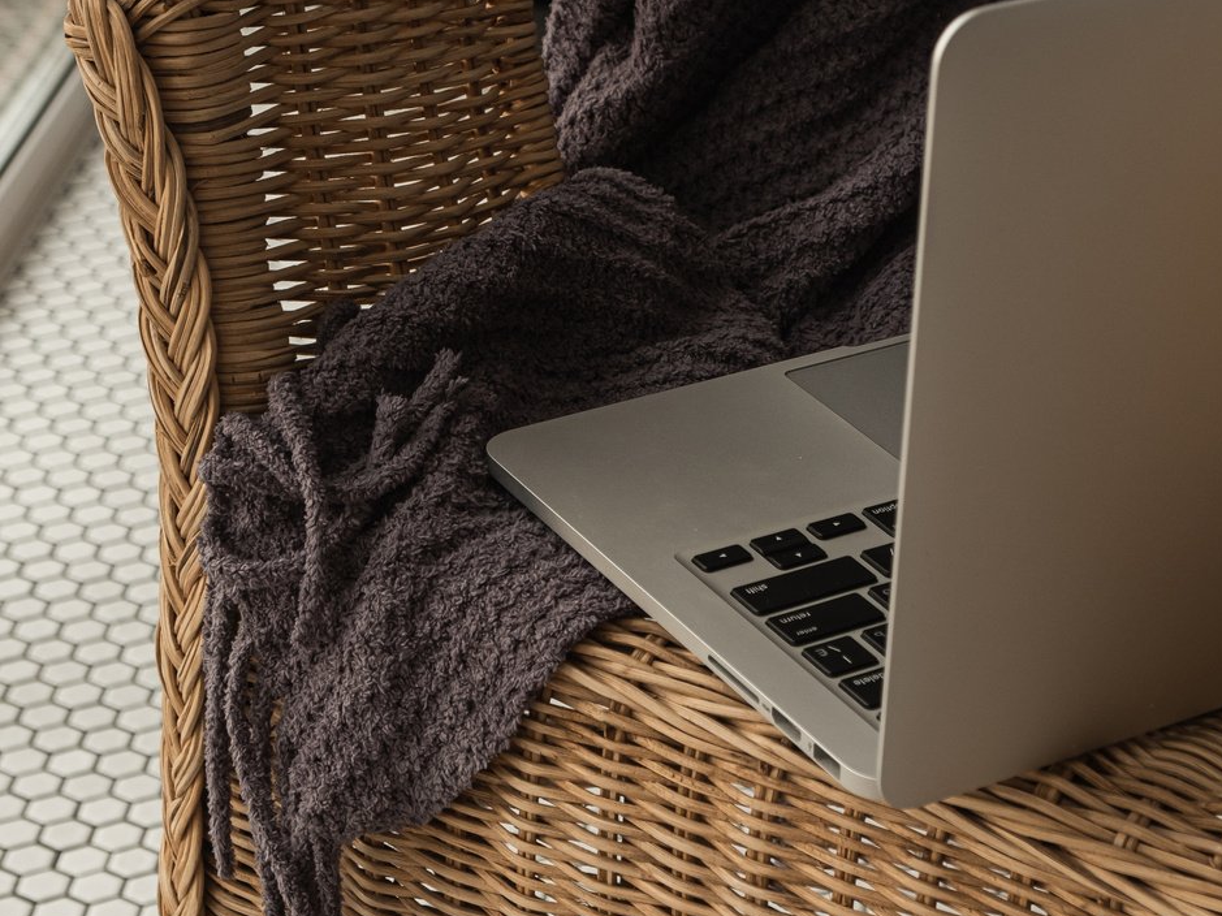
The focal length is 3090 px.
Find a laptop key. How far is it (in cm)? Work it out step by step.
Pixel: (801, 584)
Endpoints: (734, 600), (868, 570)
Span in pixels = √((868 - 734)² + (600 - 570)²) = 137 px
Real span ≈ 4.0 cm
Depth = focal length · real span / span in pixels = 3090 · 4.0 / 137 = 90.2 cm
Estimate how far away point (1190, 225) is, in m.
0.755
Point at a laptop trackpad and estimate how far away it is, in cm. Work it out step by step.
Pixel: (863, 390)
Endpoints: (801, 366), (902, 413)
Span in pixels = √((902 - 801)² + (413 - 366)²) = 111 px
Real span ≈ 3.7 cm
Depth = focal length · real span / span in pixels = 3090 · 3.7 / 111 = 103.0 cm
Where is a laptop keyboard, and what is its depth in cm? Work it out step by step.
Pixel: (820, 595)
Endpoints: (761, 535), (884, 694)
Span in pixels = √((884 - 761)² + (694 - 535)²) = 201 px
Real span ≈ 5.8 cm
Depth = focal length · real span / span in pixels = 3090 · 5.8 / 201 = 89.2 cm
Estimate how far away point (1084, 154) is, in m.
0.734
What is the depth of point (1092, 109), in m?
0.730
